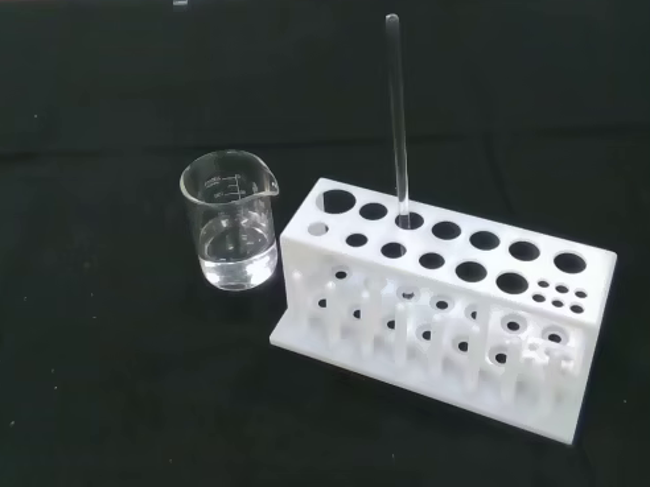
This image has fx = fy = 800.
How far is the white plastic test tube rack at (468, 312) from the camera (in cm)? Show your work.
Actual size ≈ 22.7 cm
Edge pixels: (284, 269), (594, 348)
Size in pixels = √((594 − 284)² + (348 − 269)²) = 320 px
Distance = focal length × actual size ÷ size in pixels = 800 × 22.7 ÷ 320 = 56.8 cm
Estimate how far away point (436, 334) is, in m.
0.573
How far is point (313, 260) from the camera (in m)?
0.590
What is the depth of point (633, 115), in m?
0.831
